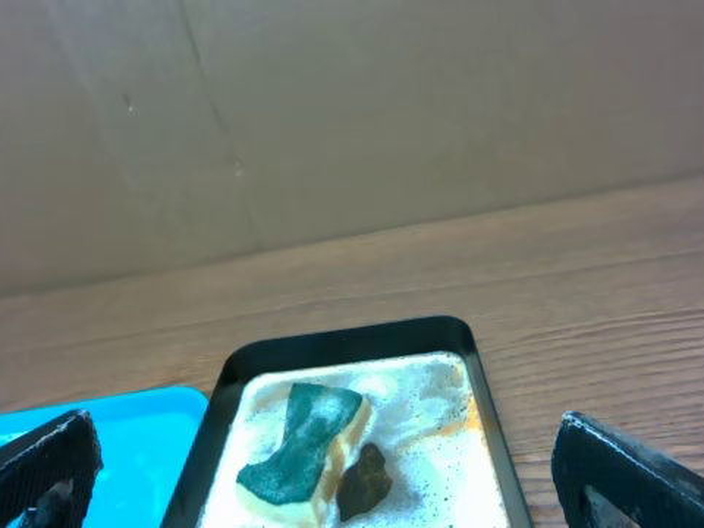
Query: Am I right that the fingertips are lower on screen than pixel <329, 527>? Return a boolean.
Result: false
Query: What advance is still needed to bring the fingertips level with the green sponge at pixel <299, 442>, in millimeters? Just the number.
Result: 145
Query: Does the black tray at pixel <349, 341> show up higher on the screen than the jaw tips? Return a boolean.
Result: true
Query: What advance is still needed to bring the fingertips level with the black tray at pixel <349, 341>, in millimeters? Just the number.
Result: 242
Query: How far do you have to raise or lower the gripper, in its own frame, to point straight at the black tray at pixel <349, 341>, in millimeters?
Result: down by 140
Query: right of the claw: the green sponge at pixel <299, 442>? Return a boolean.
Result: false
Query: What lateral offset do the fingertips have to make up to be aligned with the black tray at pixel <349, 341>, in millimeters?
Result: right by 19
